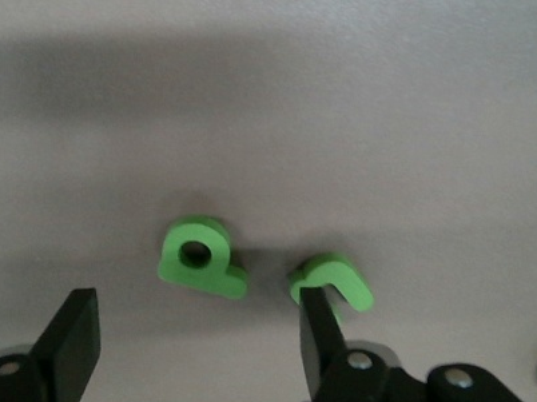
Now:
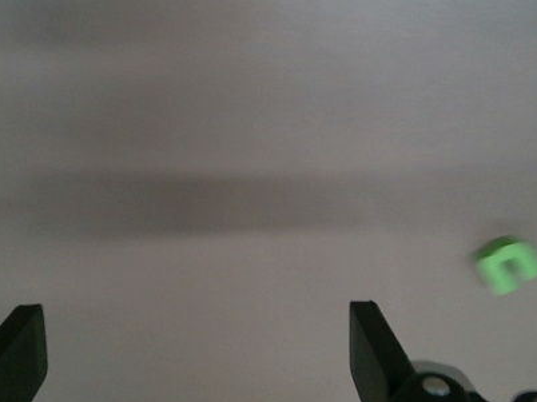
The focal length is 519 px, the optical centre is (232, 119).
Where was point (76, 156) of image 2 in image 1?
out of view
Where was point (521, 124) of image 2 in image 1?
[318, 97]
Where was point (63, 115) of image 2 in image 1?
out of view
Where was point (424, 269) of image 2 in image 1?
[216, 304]
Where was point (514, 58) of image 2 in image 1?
[295, 5]
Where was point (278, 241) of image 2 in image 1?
[15, 270]
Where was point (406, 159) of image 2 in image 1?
[169, 152]
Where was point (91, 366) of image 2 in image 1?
out of view
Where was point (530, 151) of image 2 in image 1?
[337, 134]
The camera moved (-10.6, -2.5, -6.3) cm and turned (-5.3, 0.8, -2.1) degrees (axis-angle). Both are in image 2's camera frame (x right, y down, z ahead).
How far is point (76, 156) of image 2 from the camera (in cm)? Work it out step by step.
In image 1: out of view, so can't triangulate
Depth ~ 24.5 cm
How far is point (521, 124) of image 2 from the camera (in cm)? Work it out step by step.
In image 1: (318, 97)
Lens distortion: small
With the camera's turn undone = (318, 97) rotated by (5.3, -0.8, 2.1) degrees = (313, 52)
Shift in x = 313 - 521 = -208 px
Pixels from centre = 313 - 232 = 81 px
Depth = (focal length * move right - pixels from centre * move ahead) / shift = (519 * (-10.6) - 81 * (-6.3)) / (-208) = (-5501.4 - (-510.3)) / (-208) = -4991.1 / (-208) = 24.0 cm
